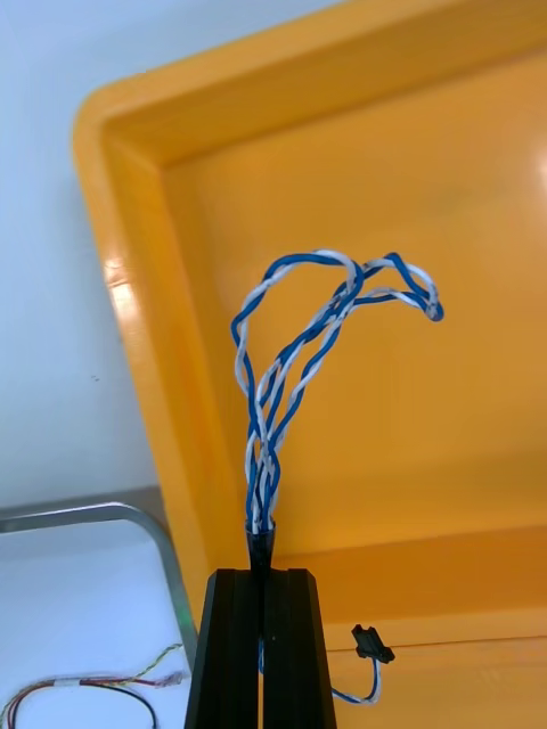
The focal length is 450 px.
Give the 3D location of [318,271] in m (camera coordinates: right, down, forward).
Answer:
(0.033, -0.056, 0.274)

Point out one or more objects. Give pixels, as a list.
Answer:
- blue-white cable [264,477]

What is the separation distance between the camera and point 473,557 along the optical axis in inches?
10.22

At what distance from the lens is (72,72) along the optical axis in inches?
11.14

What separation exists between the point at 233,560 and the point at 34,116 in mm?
313

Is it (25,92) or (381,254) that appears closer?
(381,254)

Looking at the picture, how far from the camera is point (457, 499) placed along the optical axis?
278mm

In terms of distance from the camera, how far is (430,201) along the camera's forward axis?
0.841 ft

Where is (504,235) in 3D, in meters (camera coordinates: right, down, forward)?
(0.136, -0.073, 0.252)

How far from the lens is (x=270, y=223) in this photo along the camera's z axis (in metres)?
0.274

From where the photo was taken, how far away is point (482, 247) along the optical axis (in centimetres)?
25.5

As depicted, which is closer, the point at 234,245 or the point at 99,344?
the point at 234,245

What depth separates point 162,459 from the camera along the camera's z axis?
23.8cm

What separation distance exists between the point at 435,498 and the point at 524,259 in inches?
5.96

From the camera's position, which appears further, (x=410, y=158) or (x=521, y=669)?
(x=521, y=669)

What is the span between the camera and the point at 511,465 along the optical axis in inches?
10.58

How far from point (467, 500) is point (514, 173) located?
0.633 ft

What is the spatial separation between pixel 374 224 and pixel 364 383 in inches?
3.72
